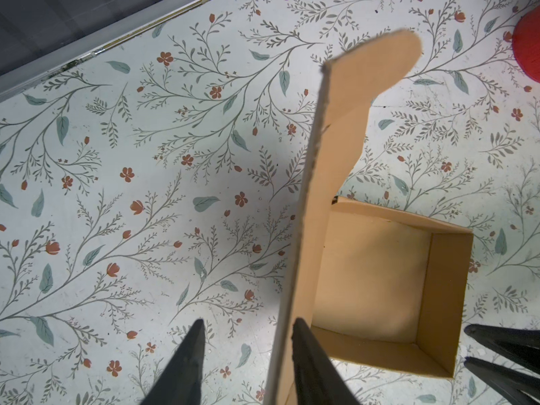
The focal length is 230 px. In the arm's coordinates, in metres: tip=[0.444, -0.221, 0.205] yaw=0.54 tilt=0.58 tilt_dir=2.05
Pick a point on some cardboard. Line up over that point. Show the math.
Cardboard: at (374, 287)
Spot straight below the gripper: (240, 265)
Gap right in the image: about 0.170 m
Gap up in the image: about -0.029 m
Image right, in the arm's axes = (cos(yaw), sin(yaw)) = (cos(0.54), sin(0.54)) = (0.858, 0.514)
Image up, in the arm's axes = (-sin(yaw), cos(yaw)) = (-0.514, 0.858)
Move = gap right * image right + gap up * image up = 0.170 * (0.858, 0.514) + (-0.029) * (-0.514, 0.858) = (0.161, 0.062) m
Target = tip + move = (0.444, -0.221) + (0.161, 0.062) = (0.605, -0.159) m
Distance to move = sqrt(0.161^2 + 0.062^2) = 0.173 m
Lined up before the move (within 0.02 m)? 0.173 >= 0.02, so no
